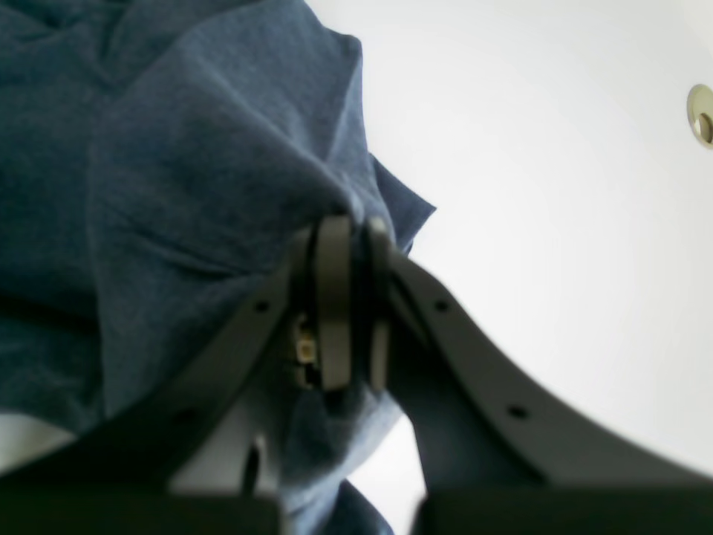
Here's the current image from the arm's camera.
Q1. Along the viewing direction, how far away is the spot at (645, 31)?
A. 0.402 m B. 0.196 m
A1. A

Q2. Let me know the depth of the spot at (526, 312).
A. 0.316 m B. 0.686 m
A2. A

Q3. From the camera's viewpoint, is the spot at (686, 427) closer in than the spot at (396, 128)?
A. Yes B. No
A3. B

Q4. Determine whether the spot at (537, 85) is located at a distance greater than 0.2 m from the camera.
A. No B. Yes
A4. B

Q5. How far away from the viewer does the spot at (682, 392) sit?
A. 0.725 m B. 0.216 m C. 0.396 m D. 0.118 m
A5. C

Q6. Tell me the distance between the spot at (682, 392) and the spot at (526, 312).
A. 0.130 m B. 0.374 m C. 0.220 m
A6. C

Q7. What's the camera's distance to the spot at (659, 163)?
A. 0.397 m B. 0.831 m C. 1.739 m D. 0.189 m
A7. A

